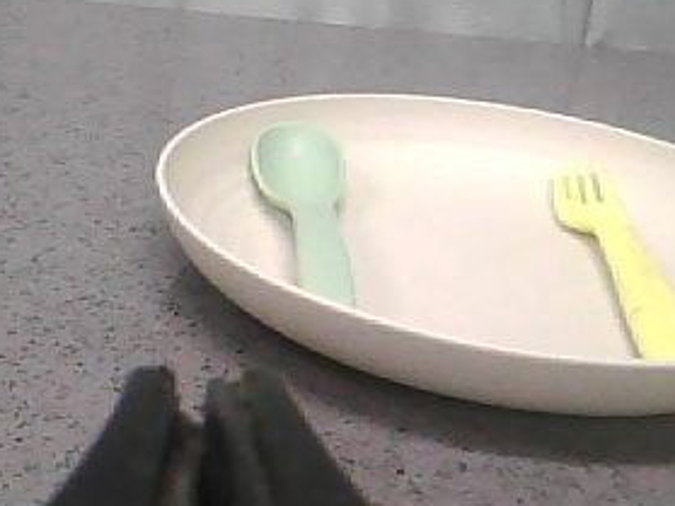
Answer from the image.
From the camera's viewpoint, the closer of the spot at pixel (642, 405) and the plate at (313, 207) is the spot at pixel (642, 405).
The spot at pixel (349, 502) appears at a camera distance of 0.095 m.
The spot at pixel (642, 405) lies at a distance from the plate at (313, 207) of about 0.147 m.
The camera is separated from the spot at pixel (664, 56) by 0.767 m.
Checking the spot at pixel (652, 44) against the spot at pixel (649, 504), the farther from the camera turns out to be the spot at pixel (652, 44).
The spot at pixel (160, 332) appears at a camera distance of 0.350 m.
